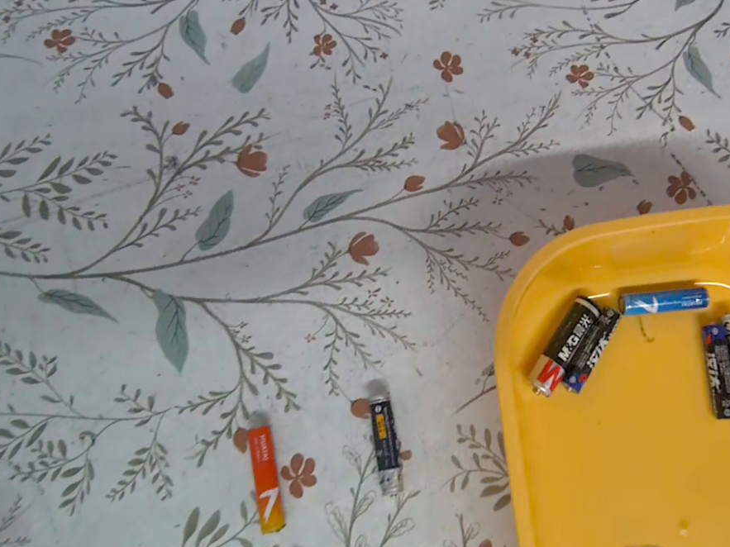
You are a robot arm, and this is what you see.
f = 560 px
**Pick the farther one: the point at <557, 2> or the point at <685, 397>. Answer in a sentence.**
The point at <557, 2> sits farther back.

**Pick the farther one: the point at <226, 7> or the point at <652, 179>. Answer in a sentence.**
The point at <226, 7> sits farther back.

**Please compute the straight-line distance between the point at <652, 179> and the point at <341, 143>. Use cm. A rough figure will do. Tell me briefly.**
17 centimetres or so.

